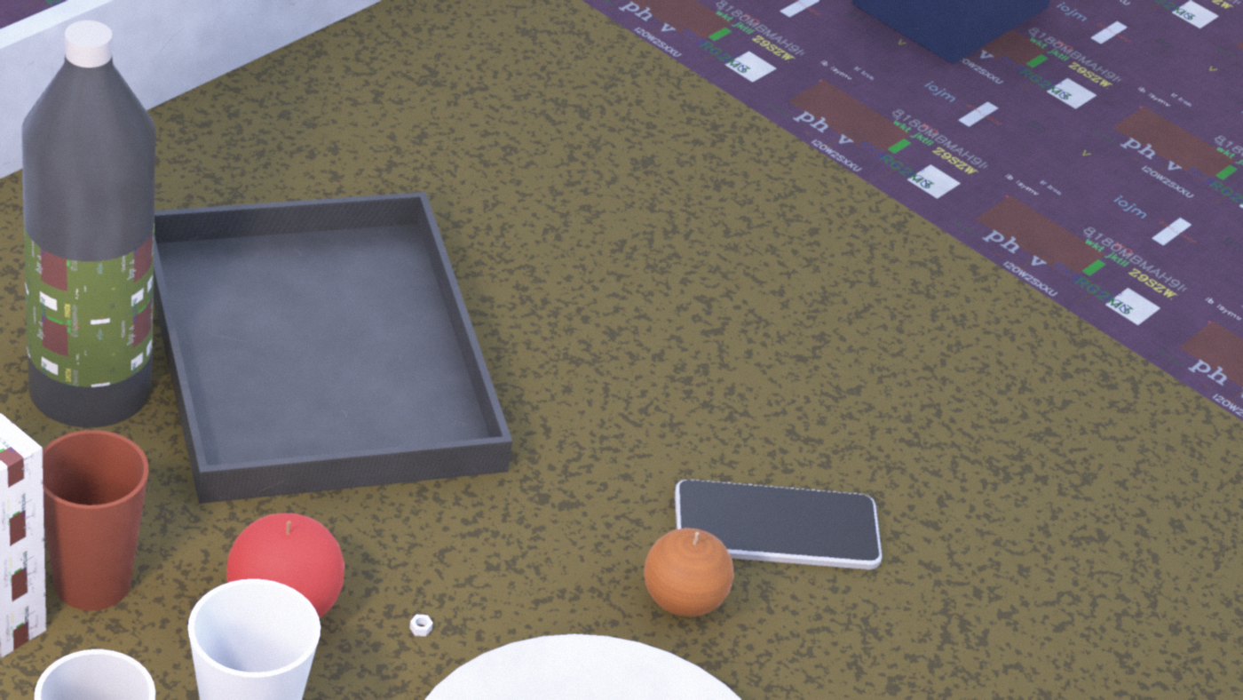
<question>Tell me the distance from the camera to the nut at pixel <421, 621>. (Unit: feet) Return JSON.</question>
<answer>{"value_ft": 5.8}</answer>
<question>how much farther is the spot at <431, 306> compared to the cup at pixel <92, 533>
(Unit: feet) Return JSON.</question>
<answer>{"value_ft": 1.1}</answer>
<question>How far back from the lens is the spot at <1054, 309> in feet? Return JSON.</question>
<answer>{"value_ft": 6.9}</answer>
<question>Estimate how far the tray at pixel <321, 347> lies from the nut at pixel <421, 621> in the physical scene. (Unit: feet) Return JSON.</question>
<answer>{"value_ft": 0.9}</answer>
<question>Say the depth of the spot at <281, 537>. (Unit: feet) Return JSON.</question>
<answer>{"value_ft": 5.6}</answer>
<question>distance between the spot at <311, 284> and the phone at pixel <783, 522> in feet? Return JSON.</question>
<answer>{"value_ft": 1.4}</answer>
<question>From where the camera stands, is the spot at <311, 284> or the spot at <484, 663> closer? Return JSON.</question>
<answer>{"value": "spot at <484, 663>"}</answer>
